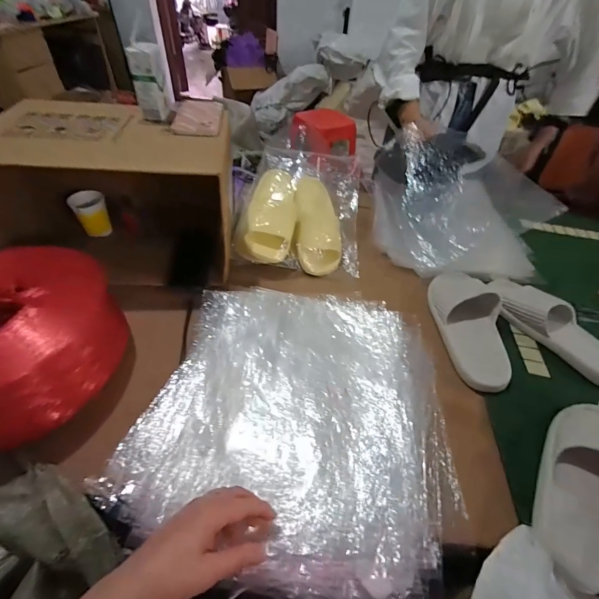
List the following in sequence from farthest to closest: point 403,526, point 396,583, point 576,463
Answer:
point 576,463 > point 403,526 > point 396,583

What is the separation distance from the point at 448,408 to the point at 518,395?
5.07 inches

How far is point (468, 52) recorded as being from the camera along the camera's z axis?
0.882 meters

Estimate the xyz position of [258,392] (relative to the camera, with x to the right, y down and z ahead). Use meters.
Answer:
(-0.061, 0.140, 0.495)

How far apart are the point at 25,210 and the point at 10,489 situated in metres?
0.496

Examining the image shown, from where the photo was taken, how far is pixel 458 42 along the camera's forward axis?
87.3cm

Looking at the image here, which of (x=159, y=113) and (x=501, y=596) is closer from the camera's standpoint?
(x=501, y=596)

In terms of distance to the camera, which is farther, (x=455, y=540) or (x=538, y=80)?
(x=538, y=80)

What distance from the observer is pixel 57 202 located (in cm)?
67.6

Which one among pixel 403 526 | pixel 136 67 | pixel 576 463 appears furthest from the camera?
pixel 136 67

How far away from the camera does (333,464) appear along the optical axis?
16.94 inches

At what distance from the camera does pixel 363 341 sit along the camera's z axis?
22.35 inches

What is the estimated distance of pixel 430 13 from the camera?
33.74 inches

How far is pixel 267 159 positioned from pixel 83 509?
0.788m

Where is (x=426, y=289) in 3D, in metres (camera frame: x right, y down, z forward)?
(0.274, -0.021, 0.710)

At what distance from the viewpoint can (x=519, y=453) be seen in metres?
0.485

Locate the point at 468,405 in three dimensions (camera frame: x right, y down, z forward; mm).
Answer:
(274, 171, 532)

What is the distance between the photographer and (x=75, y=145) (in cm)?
52.3

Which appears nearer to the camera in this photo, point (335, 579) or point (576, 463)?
point (335, 579)

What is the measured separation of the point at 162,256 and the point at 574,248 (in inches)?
43.55

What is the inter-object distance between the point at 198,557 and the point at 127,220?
66.8cm

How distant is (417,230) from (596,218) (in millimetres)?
880

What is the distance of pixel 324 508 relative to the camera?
394 millimetres
